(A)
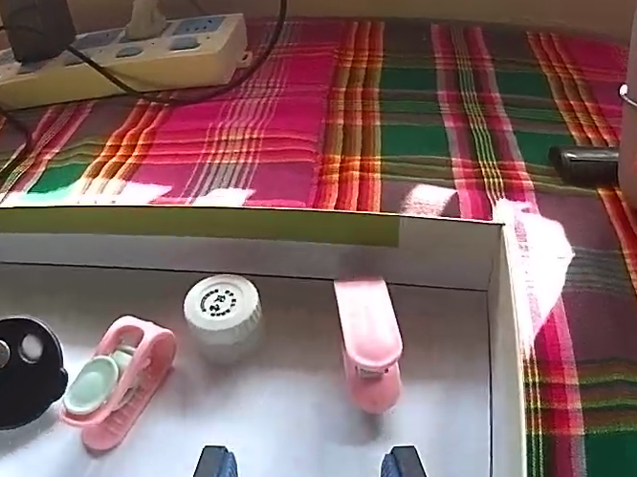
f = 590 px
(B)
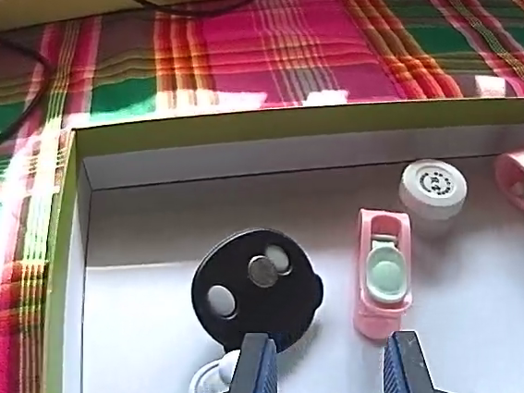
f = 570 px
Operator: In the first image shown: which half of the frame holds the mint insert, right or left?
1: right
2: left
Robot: 2
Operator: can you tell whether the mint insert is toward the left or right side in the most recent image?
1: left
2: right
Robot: 2
